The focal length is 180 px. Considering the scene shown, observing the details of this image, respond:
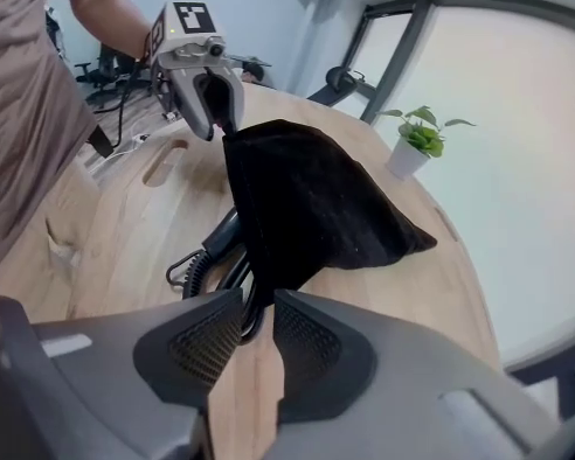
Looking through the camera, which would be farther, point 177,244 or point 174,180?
point 174,180

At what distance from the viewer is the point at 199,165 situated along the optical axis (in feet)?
0.745

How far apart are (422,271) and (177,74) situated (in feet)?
1.505

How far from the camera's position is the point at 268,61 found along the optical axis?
1897mm

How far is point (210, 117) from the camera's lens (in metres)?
0.168

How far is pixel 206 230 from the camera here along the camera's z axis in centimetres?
17.6

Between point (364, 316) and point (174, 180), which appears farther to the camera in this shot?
point (174, 180)

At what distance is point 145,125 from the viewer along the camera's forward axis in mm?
1402

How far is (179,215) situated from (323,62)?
7.589ft

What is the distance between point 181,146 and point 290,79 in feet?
9.392

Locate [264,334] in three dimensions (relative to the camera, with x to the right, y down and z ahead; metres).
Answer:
(-0.018, 0.093, 0.147)

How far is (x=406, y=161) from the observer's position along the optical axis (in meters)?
0.429

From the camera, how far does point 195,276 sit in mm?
142

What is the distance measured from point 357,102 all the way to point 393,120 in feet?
1.662

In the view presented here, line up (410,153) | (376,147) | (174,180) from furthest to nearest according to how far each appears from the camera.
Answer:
(376,147) > (410,153) > (174,180)

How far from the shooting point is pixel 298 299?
9.9 cm

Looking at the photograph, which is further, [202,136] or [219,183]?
[219,183]

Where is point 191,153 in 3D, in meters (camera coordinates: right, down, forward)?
(-0.150, -0.119, 0.235)

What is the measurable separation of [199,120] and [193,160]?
8.3 centimetres

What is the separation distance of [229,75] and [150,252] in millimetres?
249

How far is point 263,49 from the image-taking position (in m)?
1.748

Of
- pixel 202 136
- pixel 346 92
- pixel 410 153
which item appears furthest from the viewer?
pixel 346 92

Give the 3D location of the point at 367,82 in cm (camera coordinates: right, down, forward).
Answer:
(75.8, -126.4, 119.9)
